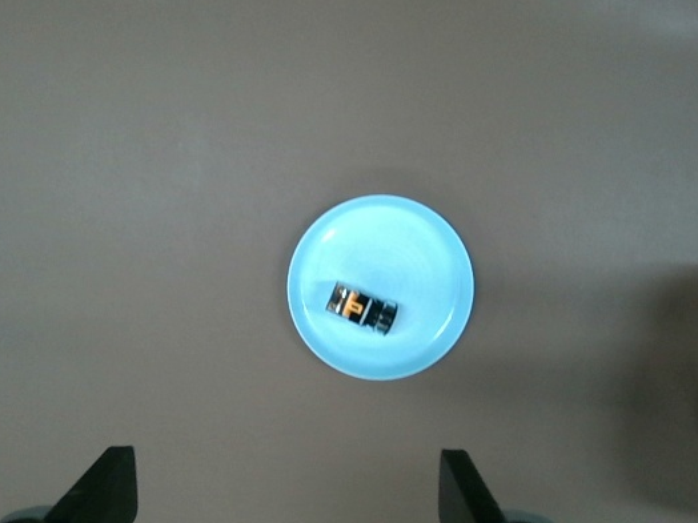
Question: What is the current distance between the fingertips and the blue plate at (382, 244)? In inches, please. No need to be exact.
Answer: Estimated at 15in.

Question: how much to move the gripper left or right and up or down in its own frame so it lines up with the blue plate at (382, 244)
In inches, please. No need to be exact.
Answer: Shift 3in to the right and 3in up.

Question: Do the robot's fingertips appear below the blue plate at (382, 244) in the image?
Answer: Yes.

